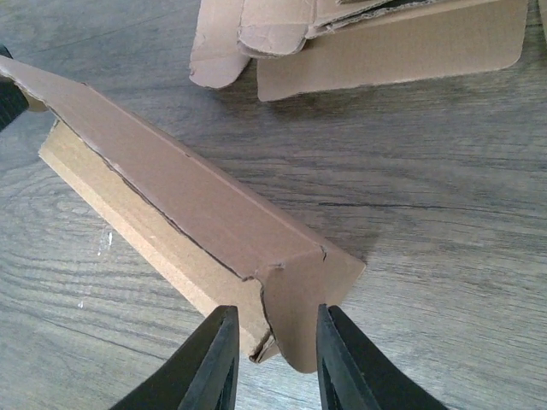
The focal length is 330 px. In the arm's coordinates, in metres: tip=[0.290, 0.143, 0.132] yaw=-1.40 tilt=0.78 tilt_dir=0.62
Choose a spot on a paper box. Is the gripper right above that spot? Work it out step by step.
Paper box: at (225, 247)
Spot straight below the gripper: (281, 324)
Gap right in the picture ≈ -0.016 m
Gap up in the picture ≈ 0.023 m
Picture right, in the arm's axes = (cos(yaw), sin(yaw)) = (cos(-1.40), sin(-1.40)) = (0.170, -0.985)
Picture up, in the arm's axes = (-sin(yaw), cos(yaw)) = (0.985, 0.170)
Move = gap right * picture right + gap up * picture up = -0.016 * (0.170, -0.985) + 0.023 * (0.985, 0.170) = (0.020, 0.020) m
Target = tip + move = (0.290, 0.143) + (0.020, 0.020) = (0.310, 0.163) m
Distance to move = sqrt(0.020^2 + 0.020^2) = 0.028 m
Lined up (within 0.02 m)? 0.028 >= 0.02, so no
